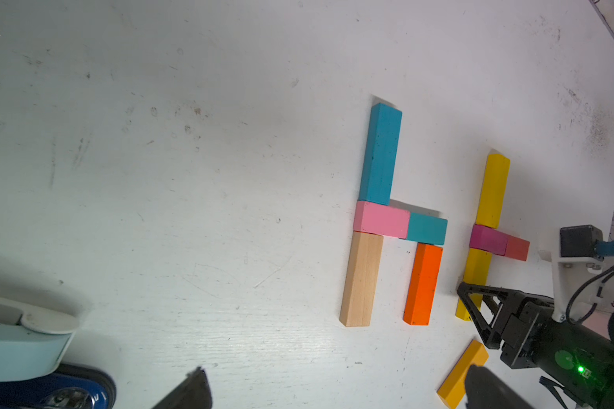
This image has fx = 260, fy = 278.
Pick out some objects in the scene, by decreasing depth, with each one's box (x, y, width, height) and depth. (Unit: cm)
red wooden block: [504, 236, 26, 25], 38.8 cm
pink wooden block: [469, 224, 40, 32], 34.8 cm
orange wooden block: [403, 243, 40, 82], 30.5 cm
blue wooden block: [406, 213, 42, 32], 29.5 cm
natural wood block: [340, 231, 43, 96], 26.5 cm
pink wooden block: [353, 201, 57, 38], 26.3 cm
blue wooden block: [359, 104, 43, 101], 25.8 cm

